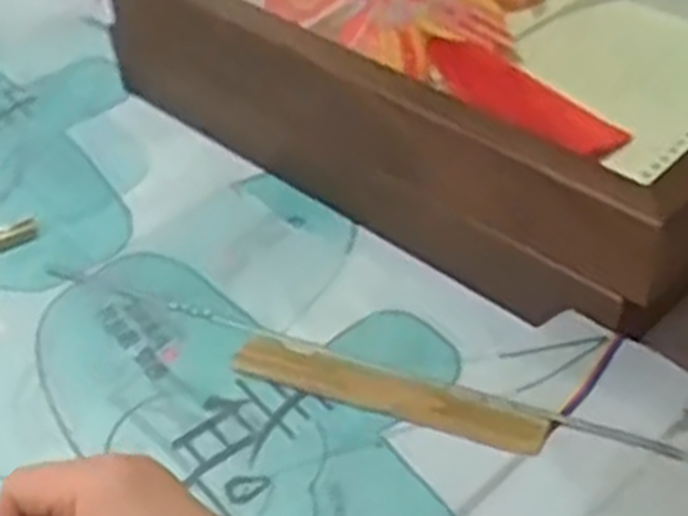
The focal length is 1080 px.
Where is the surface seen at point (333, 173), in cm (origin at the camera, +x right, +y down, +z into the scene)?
(-0.6, -4.2, 55.8)

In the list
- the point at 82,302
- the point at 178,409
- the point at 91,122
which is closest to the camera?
the point at 178,409

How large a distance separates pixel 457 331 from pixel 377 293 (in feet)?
0.154

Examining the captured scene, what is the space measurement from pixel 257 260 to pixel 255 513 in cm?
15.1

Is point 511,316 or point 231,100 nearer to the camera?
point 511,316

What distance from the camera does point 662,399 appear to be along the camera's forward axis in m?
0.465

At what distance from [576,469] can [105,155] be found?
0.330 m

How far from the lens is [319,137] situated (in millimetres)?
549

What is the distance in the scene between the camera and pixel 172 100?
635 mm

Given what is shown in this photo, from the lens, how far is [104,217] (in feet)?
1.939

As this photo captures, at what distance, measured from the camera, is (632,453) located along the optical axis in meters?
0.453

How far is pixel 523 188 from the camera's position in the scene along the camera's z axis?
0.466 m

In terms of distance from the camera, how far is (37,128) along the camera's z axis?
655 millimetres

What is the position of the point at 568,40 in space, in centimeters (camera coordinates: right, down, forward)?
(11.9, -11.5, 59.7)

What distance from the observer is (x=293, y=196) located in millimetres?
586

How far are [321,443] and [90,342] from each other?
0.133 meters

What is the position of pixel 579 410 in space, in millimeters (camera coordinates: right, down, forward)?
(103, 67, 473)

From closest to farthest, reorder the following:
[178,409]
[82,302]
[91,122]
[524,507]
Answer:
1. [524,507]
2. [178,409]
3. [82,302]
4. [91,122]

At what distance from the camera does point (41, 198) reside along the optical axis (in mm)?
605

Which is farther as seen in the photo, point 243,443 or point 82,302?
point 82,302

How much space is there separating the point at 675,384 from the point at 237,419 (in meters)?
0.190

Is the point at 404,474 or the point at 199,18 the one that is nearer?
the point at 404,474

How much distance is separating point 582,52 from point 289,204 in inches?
7.05
